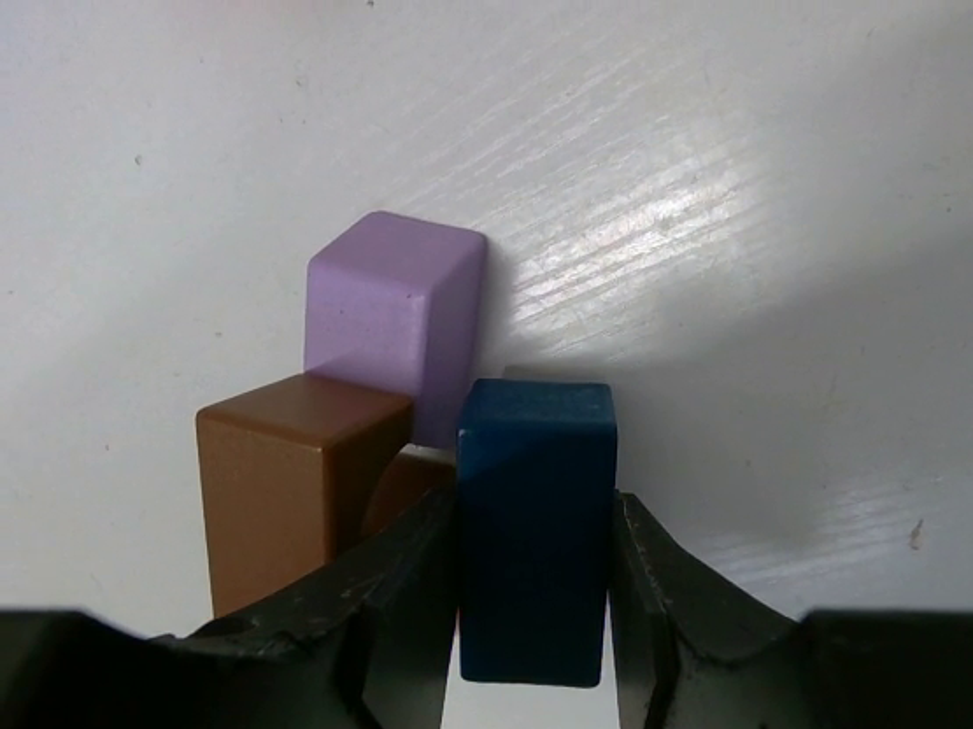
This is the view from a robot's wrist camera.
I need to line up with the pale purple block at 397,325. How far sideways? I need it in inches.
Left: 1.1 inches

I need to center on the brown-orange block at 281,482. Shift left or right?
Left

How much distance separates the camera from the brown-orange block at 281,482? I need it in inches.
4.8 inches

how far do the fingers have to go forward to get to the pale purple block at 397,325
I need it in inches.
0.9 inches

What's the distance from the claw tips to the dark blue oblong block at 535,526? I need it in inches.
0.6 inches

